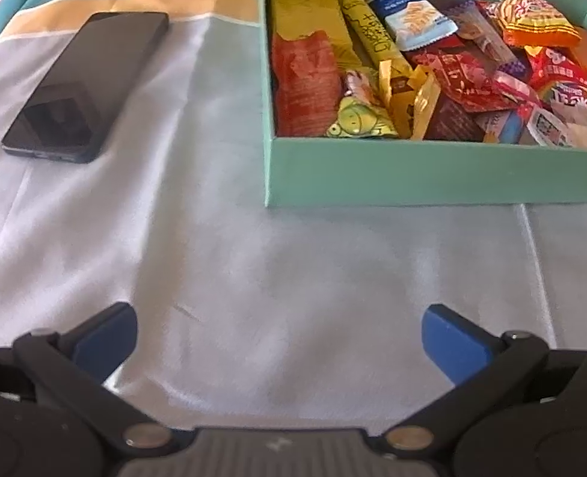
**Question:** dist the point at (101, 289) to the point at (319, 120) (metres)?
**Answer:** ~0.159 meters

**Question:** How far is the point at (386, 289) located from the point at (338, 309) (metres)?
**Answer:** ~0.030 meters

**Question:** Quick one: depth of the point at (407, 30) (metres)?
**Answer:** ~0.314 meters

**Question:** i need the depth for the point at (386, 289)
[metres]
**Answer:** ~0.240 meters

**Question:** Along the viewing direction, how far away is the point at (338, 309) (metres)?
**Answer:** ~0.232 meters

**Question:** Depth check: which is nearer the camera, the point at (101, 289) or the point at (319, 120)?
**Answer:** the point at (101, 289)

